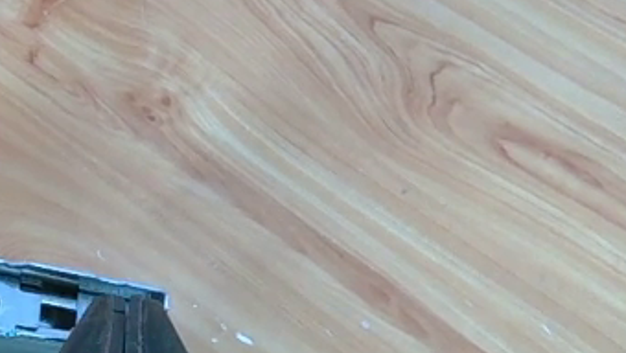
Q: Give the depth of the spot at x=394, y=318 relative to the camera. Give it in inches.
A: 14.4 in
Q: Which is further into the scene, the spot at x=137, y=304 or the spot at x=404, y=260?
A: The spot at x=404, y=260
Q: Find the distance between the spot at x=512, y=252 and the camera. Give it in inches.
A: 14.8 in
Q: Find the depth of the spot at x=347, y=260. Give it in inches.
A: 14.7 in
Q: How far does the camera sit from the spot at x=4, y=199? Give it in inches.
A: 14.8 in
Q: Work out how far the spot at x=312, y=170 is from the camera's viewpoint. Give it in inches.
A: 15.2 in
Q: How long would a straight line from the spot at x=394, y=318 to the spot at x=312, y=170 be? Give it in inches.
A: 3.1 in
